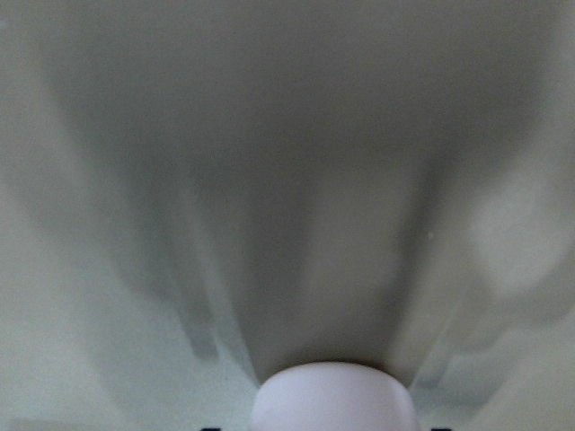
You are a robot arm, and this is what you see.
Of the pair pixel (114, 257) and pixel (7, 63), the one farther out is pixel (114, 257).
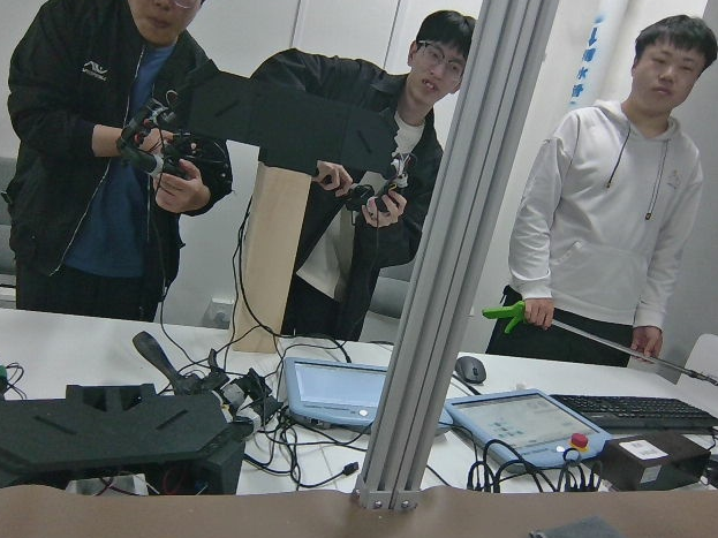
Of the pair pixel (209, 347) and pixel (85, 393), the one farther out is pixel (209, 347).
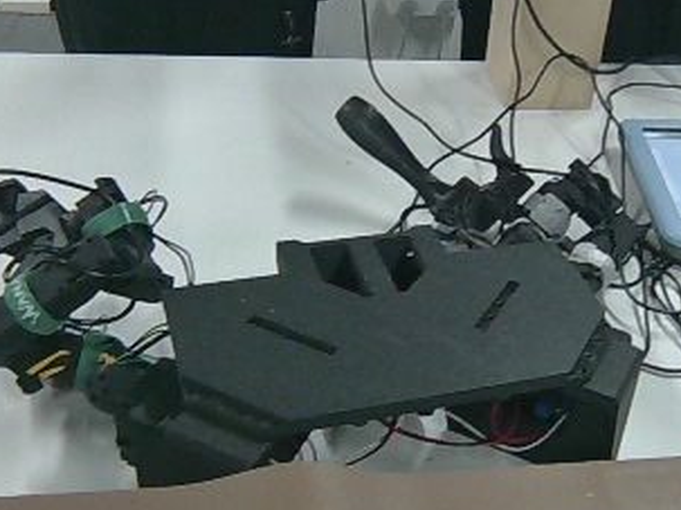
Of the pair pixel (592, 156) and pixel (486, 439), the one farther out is pixel (592, 156).
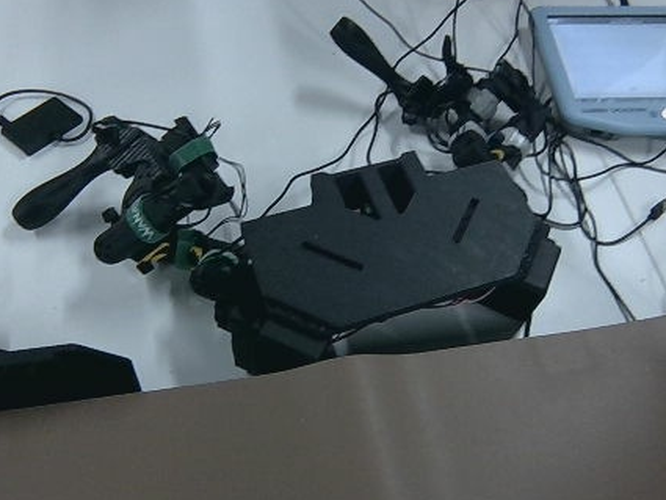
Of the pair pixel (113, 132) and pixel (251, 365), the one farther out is pixel (113, 132).
